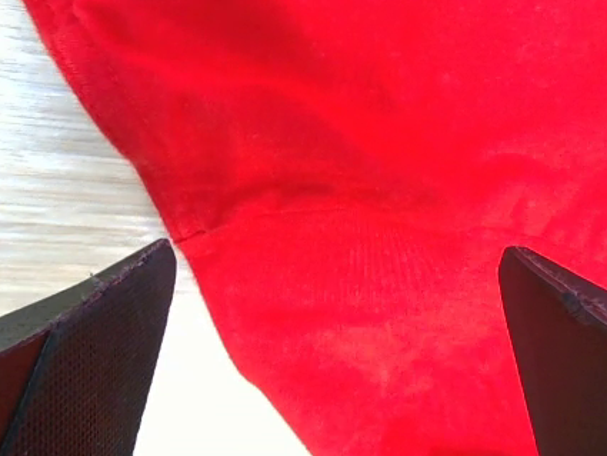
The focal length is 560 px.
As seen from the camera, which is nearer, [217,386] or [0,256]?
[0,256]

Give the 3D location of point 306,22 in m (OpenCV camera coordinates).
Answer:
(0.001, -0.056, 0.149)

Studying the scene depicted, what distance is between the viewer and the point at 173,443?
21.1 cm

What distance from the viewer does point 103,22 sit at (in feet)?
0.46

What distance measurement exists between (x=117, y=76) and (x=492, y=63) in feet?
0.35

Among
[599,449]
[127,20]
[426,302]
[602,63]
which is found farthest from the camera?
[426,302]

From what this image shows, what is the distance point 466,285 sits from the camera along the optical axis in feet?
0.64

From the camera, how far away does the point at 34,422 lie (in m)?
0.09

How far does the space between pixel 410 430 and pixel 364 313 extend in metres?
0.06

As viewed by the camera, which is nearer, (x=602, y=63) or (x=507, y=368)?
(x=602, y=63)

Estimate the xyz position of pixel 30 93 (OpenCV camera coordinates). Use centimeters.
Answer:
(-7.0, -3.5, 14.9)

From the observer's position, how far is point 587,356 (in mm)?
95

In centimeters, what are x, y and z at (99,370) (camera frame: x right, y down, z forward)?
(-3.7, 2.6, 10.8)

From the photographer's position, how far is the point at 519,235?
0.19 m

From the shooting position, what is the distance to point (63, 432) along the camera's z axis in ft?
0.32

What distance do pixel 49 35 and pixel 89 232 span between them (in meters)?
0.06

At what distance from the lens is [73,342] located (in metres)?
0.10

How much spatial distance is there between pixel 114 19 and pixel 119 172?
0.04 meters

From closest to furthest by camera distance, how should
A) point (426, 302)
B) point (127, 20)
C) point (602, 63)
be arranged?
point (127, 20) < point (602, 63) < point (426, 302)

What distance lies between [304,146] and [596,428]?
0.345 feet

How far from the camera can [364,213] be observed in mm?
179

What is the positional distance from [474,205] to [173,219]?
0.317ft

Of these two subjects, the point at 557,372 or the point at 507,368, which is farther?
the point at 507,368
